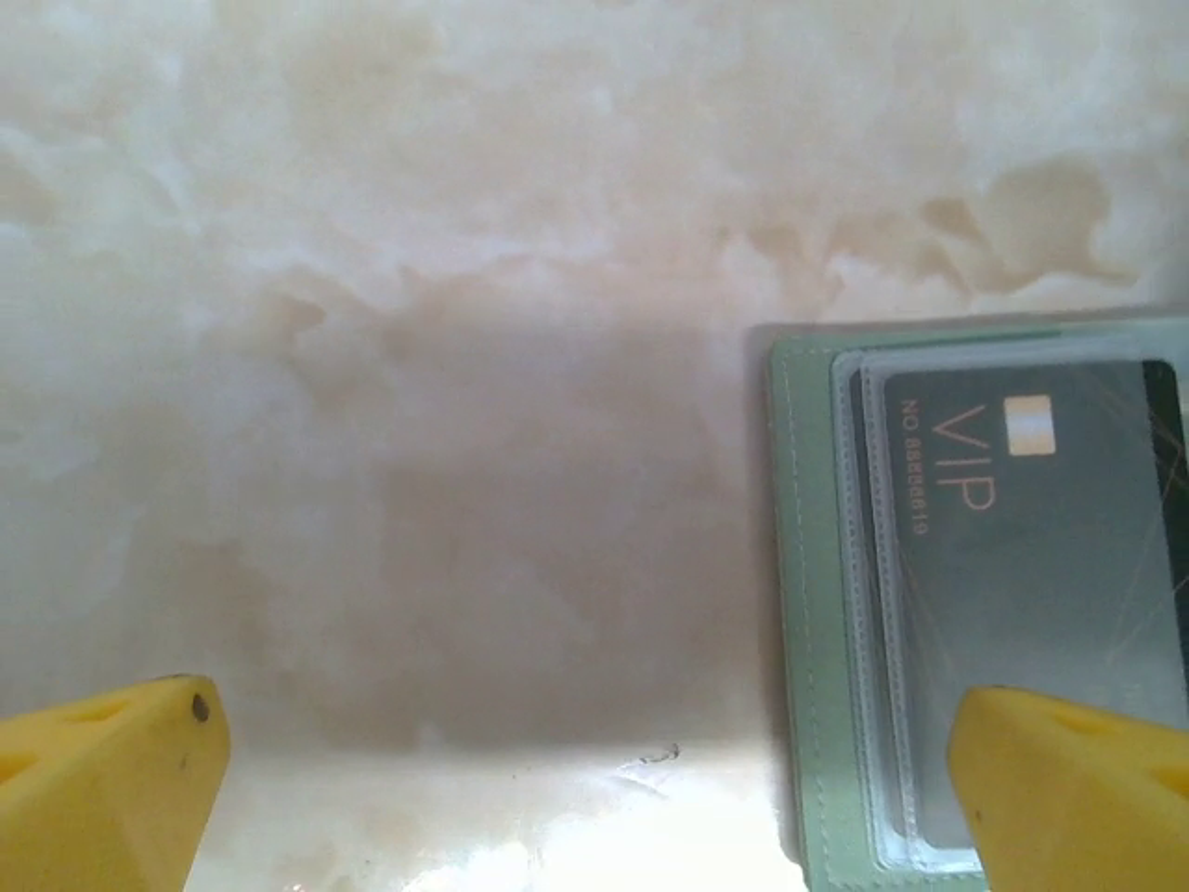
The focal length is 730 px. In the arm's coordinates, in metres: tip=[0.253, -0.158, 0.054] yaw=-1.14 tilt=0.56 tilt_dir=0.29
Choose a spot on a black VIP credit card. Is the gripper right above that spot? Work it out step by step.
Black VIP credit card: at (1037, 487)
Where the gripper would land: (566, 657)
Offset right in the image: about 0.087 m
Offset up in the image: about 0.033 m
Image right, in the arm's axes = (cos(yaw), sin(yaw)) = (cos(-1.14), sin(-1.14)) = (0.418, -0.909)
Image up, in the arm's axes = (-sin(yaw), cos(yaw)) = (0.909, 0.418)
Move = offset right * image right + offset up * image up = 0.087 * (0.418, -0.909) + 0.033 * (0.909, 0.418) = (0.066, -0.065) m
Goal = tip + move = (0.253, -0.158) + (0.066, -0.065) = (0.319, -0.223) m
Distance to move = sqrt(0.066^2 + (-0.065)^2) = 0.093 m
Lined up (within 0.02 m)? 0.093 >= 0.02, so no
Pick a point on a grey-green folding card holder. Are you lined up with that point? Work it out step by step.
Grey-green folding card holder: at (968, 472)
Where the gripper would land: (566, 657)
Offset right in the image: about 0.074 m
Offset up in the image: about 0.036 m
Image right, in the arm's axes = (cos(yaw), sin(yaw)) = (cos(-1.14), sin(-1.14)) = (0.418, -0.909)
Image up, in the arm's axes = (-sin(yaw), cos(yaw)) = (0.909, 0.418)
Move = offset right * image right + offset up * image up = 0.074 * (0.418, -0.909) + 0.036 * (0.909, 0.418) = (0.064, -0.052) m
Goal = tip + move = (0.253, -0.158) + (0.064, -0.052) = (0.317, -0.210) m
Distance to move = sqrt(0.064^2 + (-0.052)^2) = 0.082 m
Lined up (within 0.02 m)? 0.082 >= 0.02, so no
